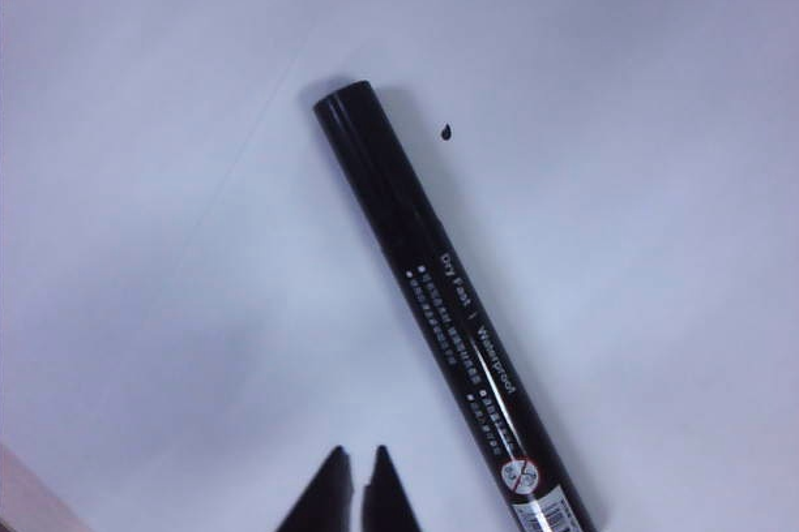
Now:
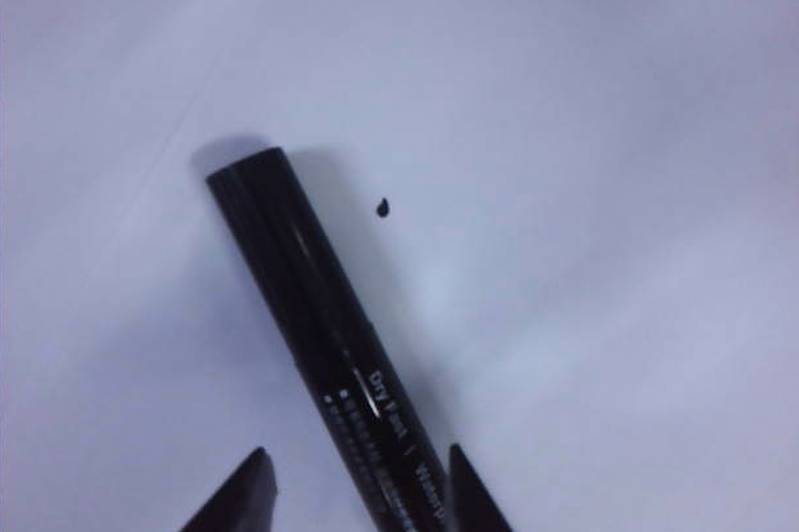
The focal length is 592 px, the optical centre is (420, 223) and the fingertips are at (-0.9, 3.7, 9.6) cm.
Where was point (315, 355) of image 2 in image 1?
[397, 241]
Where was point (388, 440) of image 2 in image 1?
[456, 306]
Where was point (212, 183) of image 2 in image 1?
[319, 107]
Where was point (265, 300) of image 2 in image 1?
[358, 197]
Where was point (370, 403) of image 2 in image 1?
[441, 277]
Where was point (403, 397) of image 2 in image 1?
[466, 278]
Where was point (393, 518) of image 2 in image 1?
[461, 368]
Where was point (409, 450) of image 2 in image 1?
[472, 315]
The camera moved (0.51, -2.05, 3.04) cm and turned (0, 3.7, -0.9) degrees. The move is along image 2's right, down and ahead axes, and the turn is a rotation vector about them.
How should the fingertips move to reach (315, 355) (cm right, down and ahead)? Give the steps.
In image 1: (397, 241)
Lens distortion: small
With the camera's turn undone = (397, 241) rotated by (0, -3.7, 0.9) degrees = (358, 240)
Parallax in y = 240 − 355 = -115 px
Pixels from centre = 240 − 223 = 17 px
Depth = (focal length × move down − pixels from centre × move ahead) ÷ parallax = (592 × (-2.05) − 17 × 3.04) ÷ (-115) = (-1213.6 − 51.68) ÷ (-115) = -1265.28 ÷ (-115) = 11.0 cm
Right of the camera = (x − centre x) × depth ÷ focal length = (315 − 420) × 11.0 ÷ 592 = -2.0 cm
Down from the camera = (y − centre y) × depth ÷ focal length = (355 − 223) × 11.0 ÷ 592 = 2.5 cm
From the fingertips = (right, down, depth) − fingertips = (-2.0, 2.5, 11.0) − (-0.9, 3.7, 9.6) = (-1.1, -1.2, 1.4) cm
Between the fingers? no
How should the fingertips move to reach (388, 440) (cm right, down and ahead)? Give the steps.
In image 1: (456, 306)
Lens distortion: small
With the camera's turn undone = (456, 306) rotated by (0, -3.7, 0.9) degrees = (416, 306)
Parallax in y = 306 − 440 = -134 px
Pixels from centre = 306 − 223 = 83 px
Depth = (focal length × move down − pixels from centre × move ahead) ÷ parallax = (592 × (-2.05) − 83 × 3.04) ÷ (-134) = (-1213.6 − 252.32) ÷ (-134) = -1465.92 ÷ (-134) = 10.9 cm
Right of the camera = (x − centre x) × depth ÷ focal length = (388 − 420) × 10.9 ÷ 592 = -0.6 cm
Down from the camera = (y − centre y) × depth ÷ focal length = (440 − 223) × 10.9 ÷ 592 = 4.0 cm
From the fingertips = (right, down, depth) − fingertips = (-0.6, 4.0, 10.9) − (-0.9, 3.7, 9.6) = (0.3, 0.3, 1.3) cm
Between the fingers? maybe
